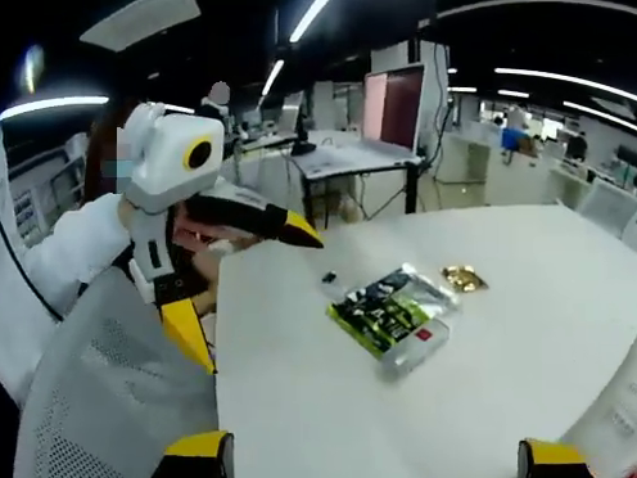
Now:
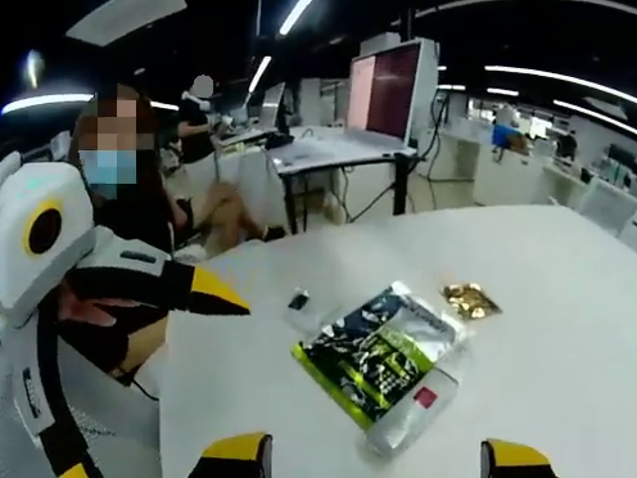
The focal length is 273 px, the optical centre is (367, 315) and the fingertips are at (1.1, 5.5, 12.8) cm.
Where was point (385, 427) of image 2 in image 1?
[394, 354]
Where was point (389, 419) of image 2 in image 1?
[397, 349]
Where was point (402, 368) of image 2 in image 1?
[408, 322]
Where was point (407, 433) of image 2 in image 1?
[410, 355]
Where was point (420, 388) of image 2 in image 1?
[420, 329]
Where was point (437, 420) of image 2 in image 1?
[433, 355]
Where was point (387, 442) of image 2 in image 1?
[394, 362]
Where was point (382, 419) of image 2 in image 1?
[391, 349]
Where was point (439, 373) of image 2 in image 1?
[435, 321]
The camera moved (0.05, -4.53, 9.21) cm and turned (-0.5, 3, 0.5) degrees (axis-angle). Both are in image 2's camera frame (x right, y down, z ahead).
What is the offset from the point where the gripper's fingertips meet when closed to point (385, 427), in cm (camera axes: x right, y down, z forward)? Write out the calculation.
Same point in image 1: (394, 354)
Lens distortion: too large to triangulate
Depth ≈ 18.4 cm
Right of the camera ≈ 1.3 cm
Down from the camera ≈ 8.0 cm
From the fingertips = (right, down, depth) - fingertips = (1.3, 8.0, 18.4) - (1.1, 5.5, 12.8) = (0.2, 2.5, 5.6) cm
Between the fingers? no
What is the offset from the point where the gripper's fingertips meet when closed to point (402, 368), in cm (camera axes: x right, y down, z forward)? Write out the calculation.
Same point in image 1: (408, 322)
Lens distortion: small
Corrected for the turn = (408, 322) rotated by (0.5, -3, -0.5) degrees = (394, 319)
Parallax in y = 319 - 368 = -49 px
Pixels from centre = 319 - 315 = 4 px
Depth = (focal length * move down - pixels from centre * move ahead) / parallax = (273 * (-4.53) - 4 * 9.21) / (-49) = (-1236.69 - 36.84) / (-49) = -1273.53 / (-49) = 26.0 cm
Right of the camera = (x - centre x) * depth / focal length = (402 - 367) * 26.0 / 273 = 3.3 cm
Down from the camera = (y - centre y) * depth / focal length = (368 - 315) * 26.0 / 273 = 5.0 cm
From the fingertips = (right, down, depth) - fingertips = (3.3, 5.0, 26.0) - (1.1, 5.5, 12.8) = (2.2, -0.5, 13.2) cm
Between the fingers? no
